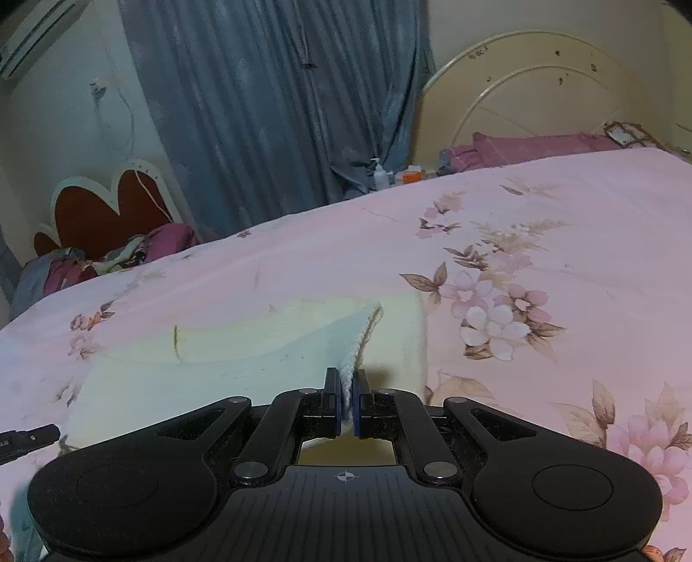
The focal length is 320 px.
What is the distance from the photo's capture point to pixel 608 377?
0.172m

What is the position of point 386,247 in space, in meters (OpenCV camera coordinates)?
(0.047, -0.060, 0.380)

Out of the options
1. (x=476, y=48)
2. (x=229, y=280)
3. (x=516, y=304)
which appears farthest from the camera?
(x=476, y=48)

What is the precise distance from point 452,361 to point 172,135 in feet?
5.358

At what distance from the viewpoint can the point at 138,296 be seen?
1.472 ft

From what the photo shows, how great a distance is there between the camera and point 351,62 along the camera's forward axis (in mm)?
1144

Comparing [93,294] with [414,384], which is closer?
[414,384]

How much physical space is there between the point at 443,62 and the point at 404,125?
39.0cm

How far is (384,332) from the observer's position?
27.5 centimetres

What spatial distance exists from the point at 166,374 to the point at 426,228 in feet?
1.149

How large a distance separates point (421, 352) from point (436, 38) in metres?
1.519

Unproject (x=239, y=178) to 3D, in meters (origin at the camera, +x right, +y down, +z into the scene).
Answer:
(-0.522, -0.575, 1.424)

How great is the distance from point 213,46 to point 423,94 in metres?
0.990

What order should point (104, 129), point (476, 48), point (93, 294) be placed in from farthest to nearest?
point (104, 129)
point (476, 48)
point (93, 294)

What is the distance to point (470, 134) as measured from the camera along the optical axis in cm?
134.4

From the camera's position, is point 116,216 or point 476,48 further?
point 116,216

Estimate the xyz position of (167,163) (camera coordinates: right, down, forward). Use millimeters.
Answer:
(-933, -698, 1380)

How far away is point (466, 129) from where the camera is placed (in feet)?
4.351

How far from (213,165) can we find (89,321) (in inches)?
46.42

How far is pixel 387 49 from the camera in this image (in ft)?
3.621

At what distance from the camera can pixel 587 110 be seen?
3.808ft

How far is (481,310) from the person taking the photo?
0.267m

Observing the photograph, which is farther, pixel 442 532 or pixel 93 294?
pixel 93 294
